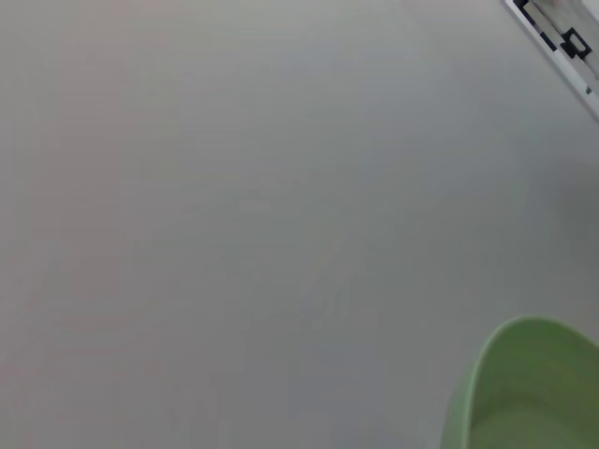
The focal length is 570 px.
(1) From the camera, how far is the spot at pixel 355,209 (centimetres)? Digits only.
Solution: 69.8
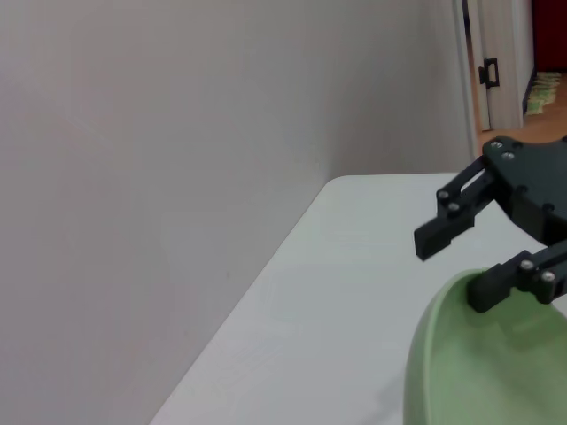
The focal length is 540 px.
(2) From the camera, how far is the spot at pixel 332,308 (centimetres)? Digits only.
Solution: 58.1
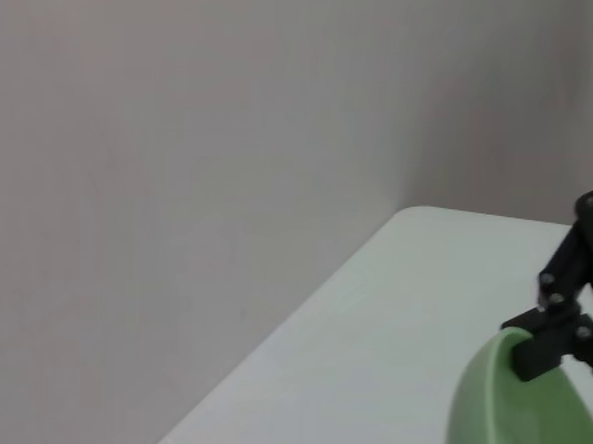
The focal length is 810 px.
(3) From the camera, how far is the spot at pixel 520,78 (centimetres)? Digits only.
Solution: 112.6
